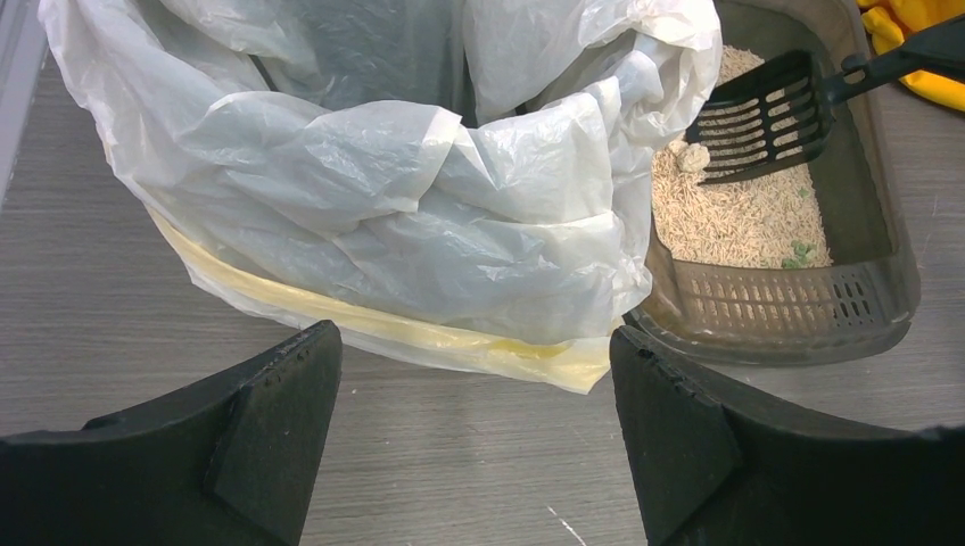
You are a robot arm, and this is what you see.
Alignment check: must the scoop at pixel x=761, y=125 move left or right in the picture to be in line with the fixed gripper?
left

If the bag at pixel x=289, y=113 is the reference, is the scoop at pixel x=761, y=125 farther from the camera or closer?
farther

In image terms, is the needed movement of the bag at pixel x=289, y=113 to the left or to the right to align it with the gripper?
right

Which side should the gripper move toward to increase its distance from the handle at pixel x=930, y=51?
left

